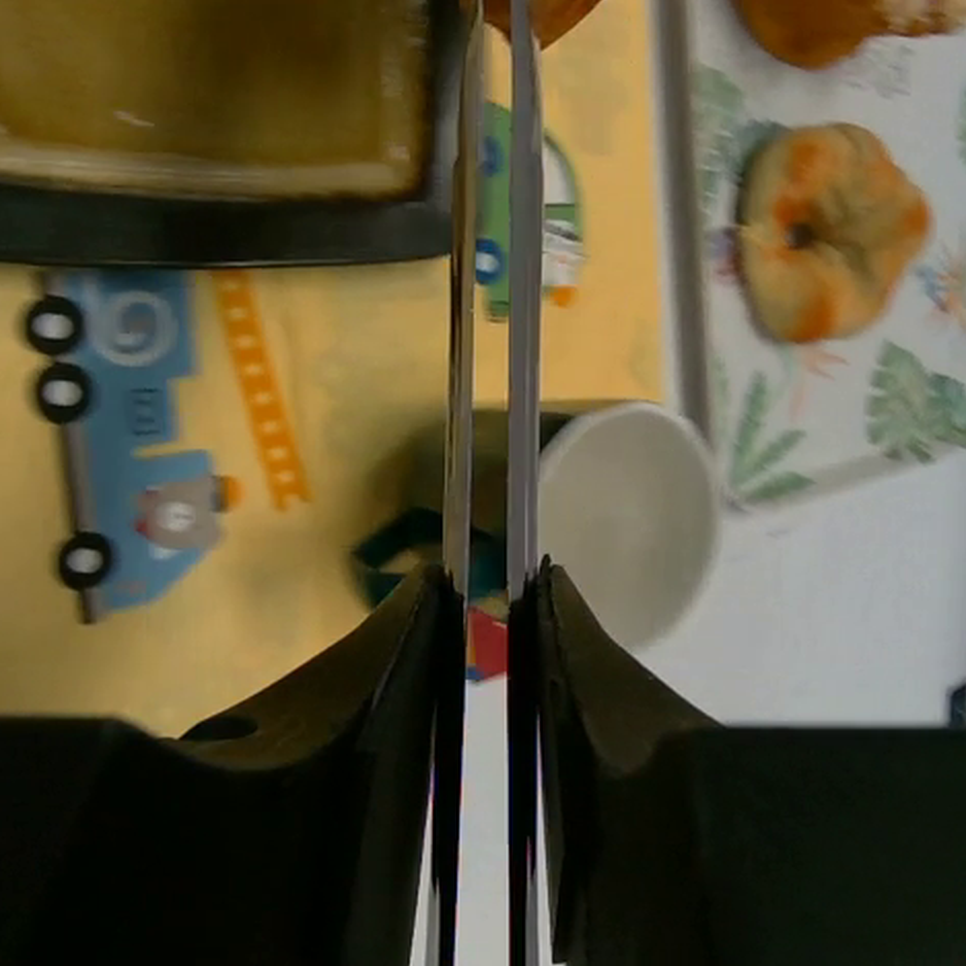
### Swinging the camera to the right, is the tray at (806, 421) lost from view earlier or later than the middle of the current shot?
later

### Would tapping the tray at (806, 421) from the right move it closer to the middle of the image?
yes

